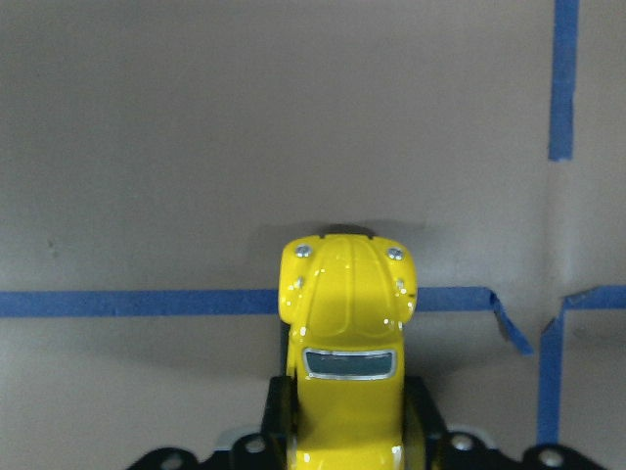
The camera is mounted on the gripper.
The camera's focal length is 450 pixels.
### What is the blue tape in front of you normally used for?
Tape like this is normally used for marking lines or masking off areas on a surface.

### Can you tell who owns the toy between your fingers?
No, I can't tell who owns it from this photo.

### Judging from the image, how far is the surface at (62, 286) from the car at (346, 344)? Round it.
5 in

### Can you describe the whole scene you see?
A yellow toy car sits between my dark gripper fingers at the bottom of the view, above a plain greyish surface. Strips of blue tape mark lines on the surface, with one running across behind the car and others at the right, where some ends are bent or peeling.

